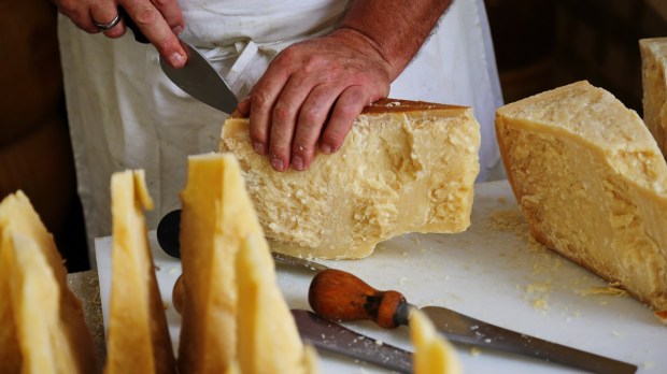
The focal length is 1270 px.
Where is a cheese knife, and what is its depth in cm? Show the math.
Pixel: (193, 74)
Edge pixels: (118, 13), (235, 109)
Apparent size = √((235 - 118)² + (109 - 13)²) = 151 px
Real size ≈ 15.7 cm
Distance from the camera = focal length · real size / apparent size = 1270 · 15.7 / 151 = 132.0 cm
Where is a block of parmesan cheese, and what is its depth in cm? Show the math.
Pixel: (367, 181)
Edge pixels: (255, 206), (477, 155)
Apparent size = √((477 - 255)² + (206 - 155)²) = 228 px
Real size ≈ 22.0 cm
Distance from the camera = focal length · real size / apparent size = 1270 · 22.0 / 228 = 122.5 cm
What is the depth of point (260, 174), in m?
1.24
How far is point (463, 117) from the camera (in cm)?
119.3
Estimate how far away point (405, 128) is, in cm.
120.5
